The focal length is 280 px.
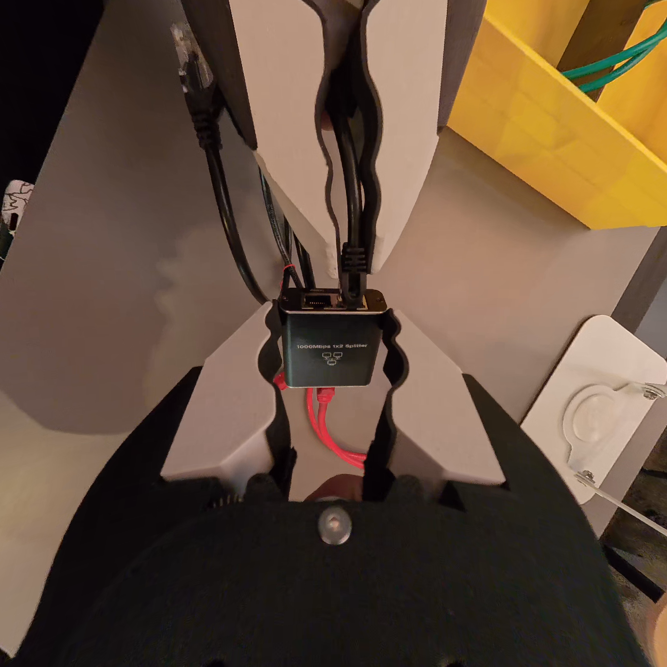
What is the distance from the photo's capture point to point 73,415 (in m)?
0.251

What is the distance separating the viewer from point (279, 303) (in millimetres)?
132

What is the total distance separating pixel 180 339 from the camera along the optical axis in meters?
0.258

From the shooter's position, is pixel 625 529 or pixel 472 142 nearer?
pixel 472 142

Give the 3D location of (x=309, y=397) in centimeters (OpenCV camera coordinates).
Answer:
(-2.5, 6.5, 28.3)

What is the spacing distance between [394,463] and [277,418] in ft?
0.108

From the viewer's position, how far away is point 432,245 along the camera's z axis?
0.943ft

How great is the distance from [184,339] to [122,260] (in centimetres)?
8.3

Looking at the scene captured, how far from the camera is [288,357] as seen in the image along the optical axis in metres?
0.146

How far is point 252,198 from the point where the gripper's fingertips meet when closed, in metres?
0.161

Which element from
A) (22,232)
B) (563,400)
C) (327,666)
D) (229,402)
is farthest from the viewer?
(563,400)

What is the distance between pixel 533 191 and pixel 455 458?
34.7cm

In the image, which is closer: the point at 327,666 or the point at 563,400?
the point at 327,666

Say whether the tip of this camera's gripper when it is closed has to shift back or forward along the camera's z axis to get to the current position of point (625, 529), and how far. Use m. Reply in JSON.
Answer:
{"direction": "forward", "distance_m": 1.319}

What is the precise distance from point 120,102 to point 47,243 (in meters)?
0.127

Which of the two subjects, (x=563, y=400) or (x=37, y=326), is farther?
(x=563, y=400)

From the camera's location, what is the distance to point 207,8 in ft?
0.261

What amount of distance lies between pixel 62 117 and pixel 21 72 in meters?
0.036

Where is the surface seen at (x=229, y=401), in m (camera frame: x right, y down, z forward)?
(-0.029, 0.019, 0.078)

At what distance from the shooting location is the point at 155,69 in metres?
0.223

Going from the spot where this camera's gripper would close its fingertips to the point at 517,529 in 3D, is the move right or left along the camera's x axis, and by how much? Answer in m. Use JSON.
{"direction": "right", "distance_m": 0.034}

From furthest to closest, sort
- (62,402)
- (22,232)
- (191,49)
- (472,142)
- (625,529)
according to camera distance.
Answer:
(625,529), (472,142), (62,402), (22,232), (191,49)

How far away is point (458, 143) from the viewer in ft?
0.904

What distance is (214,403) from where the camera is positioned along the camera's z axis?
78 mm

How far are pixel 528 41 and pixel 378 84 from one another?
0.317 meters

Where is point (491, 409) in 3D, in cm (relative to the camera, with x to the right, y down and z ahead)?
(4.4, 2.1, 7.8)

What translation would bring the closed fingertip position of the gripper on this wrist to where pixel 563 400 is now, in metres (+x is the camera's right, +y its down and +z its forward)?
(0.282, 0.097, 0.191)
